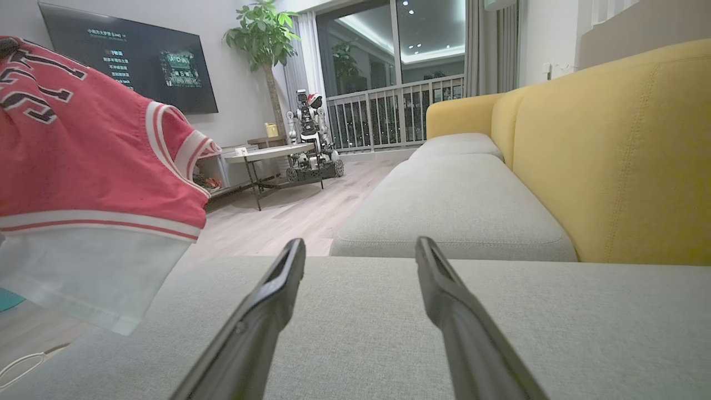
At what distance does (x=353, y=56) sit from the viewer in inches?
155.10

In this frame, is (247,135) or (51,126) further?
(247,135)

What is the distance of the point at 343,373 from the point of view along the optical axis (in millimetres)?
266

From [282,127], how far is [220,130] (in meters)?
0.819

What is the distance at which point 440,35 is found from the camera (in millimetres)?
3436

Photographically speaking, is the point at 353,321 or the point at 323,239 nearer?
the point at 353,321

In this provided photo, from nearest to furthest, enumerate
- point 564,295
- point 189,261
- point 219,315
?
point 564,295 → point 219,315 → point 189,261

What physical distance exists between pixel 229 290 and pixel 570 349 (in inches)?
18.03

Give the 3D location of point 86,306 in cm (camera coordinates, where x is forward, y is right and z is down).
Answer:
(24.8, -25.4, 7.9)

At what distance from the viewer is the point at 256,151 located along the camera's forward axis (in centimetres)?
237.8

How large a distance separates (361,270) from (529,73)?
2958mm

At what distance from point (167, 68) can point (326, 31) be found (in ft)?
8.099

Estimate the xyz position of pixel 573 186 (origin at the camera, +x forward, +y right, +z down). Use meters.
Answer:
(0.610, 0.493, -0.081)

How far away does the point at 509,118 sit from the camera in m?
1.534

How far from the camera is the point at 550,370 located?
0.769ft

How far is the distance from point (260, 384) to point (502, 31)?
4011 mm

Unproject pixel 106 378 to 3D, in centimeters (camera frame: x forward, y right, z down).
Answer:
(30.4, -29.0, 18.2)

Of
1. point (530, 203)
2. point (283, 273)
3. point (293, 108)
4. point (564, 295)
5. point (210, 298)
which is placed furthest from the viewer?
point (293, 108)

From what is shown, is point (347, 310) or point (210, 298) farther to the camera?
point (210, 298)

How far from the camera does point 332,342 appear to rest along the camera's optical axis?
0.303 meters

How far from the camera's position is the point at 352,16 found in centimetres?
375.3

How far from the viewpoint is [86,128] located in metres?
0.244

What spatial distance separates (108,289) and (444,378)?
32.6 cm
